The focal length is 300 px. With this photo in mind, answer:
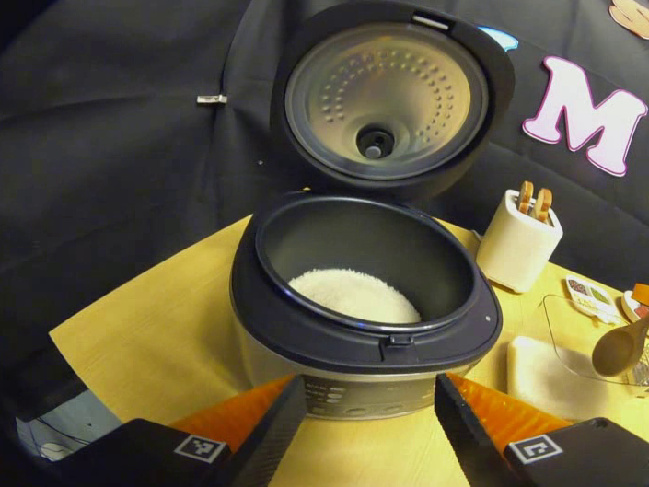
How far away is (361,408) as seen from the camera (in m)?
0.188

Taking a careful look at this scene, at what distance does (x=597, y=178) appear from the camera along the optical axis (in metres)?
0.517

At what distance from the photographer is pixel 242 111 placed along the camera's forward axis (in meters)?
0.832

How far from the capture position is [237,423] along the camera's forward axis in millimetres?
92

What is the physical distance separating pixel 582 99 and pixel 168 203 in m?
1.252

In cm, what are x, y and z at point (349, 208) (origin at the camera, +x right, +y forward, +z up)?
(2.7, 32.4, 4.4)

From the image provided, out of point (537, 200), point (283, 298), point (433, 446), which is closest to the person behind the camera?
point (283, 298)

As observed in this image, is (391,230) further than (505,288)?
No

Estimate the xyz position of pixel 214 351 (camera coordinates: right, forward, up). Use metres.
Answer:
(-0.131, 0.300, -0.137)

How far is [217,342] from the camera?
0.313 m

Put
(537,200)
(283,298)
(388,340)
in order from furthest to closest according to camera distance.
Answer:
1. (537,200)
2. (283,298)
3. (388,340)

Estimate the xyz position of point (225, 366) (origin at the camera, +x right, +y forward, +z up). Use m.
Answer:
(-0.114, 0.284, -0.150)

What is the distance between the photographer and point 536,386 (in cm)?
24.9

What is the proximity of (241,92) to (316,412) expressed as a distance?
3.157 ft

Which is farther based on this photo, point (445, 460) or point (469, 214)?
point (469, 214)

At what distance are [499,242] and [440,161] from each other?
0.270 meters

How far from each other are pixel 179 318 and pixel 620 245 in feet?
3.546

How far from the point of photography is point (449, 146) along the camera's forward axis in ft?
0.936

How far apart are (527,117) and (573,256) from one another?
474 mm

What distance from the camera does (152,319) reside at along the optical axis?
31.9cm

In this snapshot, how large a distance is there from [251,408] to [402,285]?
27.3 cm

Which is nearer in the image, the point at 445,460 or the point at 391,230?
the point at 445,460

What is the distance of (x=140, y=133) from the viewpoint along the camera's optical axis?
2.100ft
